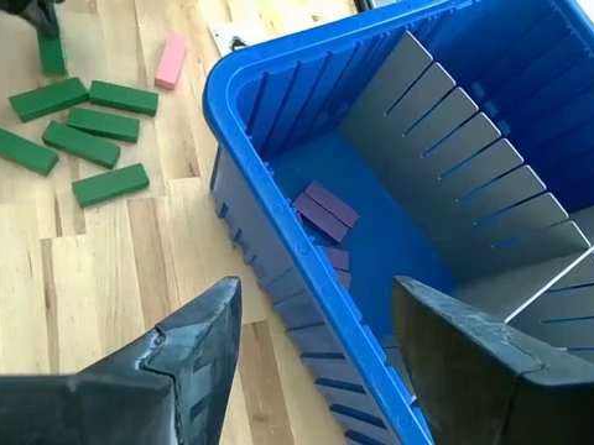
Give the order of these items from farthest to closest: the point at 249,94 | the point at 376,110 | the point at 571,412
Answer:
the point at 376,110 > the point at 249,94 > the point at 571,412

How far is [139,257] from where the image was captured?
41.9cm

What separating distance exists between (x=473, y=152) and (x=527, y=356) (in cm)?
41.0

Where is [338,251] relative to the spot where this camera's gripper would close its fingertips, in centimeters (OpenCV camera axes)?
(4.5, 1.8, 39.1)

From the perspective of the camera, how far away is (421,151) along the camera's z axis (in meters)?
0.484

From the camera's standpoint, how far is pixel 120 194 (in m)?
0.429

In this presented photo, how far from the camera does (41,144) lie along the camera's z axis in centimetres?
41.6

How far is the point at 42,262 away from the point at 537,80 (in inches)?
24.74

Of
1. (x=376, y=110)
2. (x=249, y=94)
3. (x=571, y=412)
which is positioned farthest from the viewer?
(x=376, y=110)

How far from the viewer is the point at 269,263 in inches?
15.68

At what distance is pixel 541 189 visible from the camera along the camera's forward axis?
1.294 ft

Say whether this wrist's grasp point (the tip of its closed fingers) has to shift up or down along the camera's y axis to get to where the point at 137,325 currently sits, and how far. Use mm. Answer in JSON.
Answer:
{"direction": "down", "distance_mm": 86}

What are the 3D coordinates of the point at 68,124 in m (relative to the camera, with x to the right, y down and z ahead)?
(-0.252, -0.108, 0.427)

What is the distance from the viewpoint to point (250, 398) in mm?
419

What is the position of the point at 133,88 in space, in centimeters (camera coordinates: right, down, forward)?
(-19.5, -16.0, 46.5)

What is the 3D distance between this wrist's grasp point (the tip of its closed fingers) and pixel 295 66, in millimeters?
285

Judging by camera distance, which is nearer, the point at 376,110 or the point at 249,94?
the point at 249,94

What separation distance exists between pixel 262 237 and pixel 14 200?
25.6 cm

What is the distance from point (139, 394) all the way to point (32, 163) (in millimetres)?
442

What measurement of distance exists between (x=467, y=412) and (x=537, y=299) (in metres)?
0.464

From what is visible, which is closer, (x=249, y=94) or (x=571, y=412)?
(x=571, y=412)

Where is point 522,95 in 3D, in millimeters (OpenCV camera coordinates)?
(309, -174, 558)

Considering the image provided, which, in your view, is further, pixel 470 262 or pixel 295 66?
pixel 470 262

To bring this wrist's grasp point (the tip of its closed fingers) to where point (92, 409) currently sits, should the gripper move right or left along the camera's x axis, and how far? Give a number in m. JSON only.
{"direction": "left", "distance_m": 0.026}

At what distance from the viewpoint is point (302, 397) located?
0.441 m

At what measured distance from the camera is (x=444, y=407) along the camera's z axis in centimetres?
7.9

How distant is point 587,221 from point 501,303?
20.1 cm
